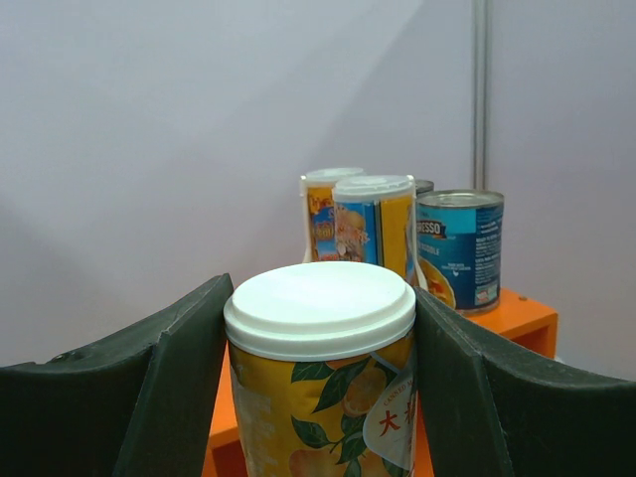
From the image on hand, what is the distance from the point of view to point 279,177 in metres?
0.757

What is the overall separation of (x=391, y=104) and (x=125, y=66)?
504 millimetres

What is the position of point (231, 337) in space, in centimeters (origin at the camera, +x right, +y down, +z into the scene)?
(-2.8, 2.9, 11.8)

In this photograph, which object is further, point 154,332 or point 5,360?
point 5,360

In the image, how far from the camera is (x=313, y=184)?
393mm

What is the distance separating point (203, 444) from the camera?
114 mm

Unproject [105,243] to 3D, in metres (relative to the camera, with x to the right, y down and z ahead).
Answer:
(-0.372, 0.003, 0.657)

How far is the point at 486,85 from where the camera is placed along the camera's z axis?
2.878 feet

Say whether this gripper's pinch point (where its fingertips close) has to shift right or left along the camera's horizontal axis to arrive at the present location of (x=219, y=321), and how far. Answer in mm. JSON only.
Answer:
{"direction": "left", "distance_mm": 34}

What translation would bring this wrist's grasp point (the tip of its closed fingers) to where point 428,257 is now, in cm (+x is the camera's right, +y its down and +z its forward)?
(10.4, -0.3, 23.3)

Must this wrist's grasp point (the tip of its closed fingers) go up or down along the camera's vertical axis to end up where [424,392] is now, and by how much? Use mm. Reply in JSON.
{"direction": "down", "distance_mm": 29}

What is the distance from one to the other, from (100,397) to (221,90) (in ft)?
2.294

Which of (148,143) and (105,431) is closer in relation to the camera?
(105,431)

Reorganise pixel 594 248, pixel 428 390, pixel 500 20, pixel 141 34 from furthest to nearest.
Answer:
pixel 500 20
pixel 594 248
pixel 141 34
pixel 428 390

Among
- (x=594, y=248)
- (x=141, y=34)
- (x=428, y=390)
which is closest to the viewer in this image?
(x=428, y=390)

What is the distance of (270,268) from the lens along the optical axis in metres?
0.789

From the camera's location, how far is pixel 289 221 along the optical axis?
0.784 metres

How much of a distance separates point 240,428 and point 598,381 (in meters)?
0.106

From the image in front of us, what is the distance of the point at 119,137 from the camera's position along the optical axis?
2.076ft

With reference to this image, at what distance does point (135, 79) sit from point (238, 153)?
20.1 centimetres

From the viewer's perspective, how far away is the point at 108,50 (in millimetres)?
600

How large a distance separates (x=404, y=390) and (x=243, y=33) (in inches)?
28.06

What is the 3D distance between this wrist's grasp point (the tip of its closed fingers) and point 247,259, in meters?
0.635

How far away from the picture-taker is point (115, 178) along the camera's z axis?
0.643 meters

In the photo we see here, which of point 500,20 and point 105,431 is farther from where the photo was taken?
point 500,20

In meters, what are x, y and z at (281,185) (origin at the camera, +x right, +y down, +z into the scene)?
(-0.083, -0.111, 0.762)

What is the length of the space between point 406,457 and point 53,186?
683 millimetres
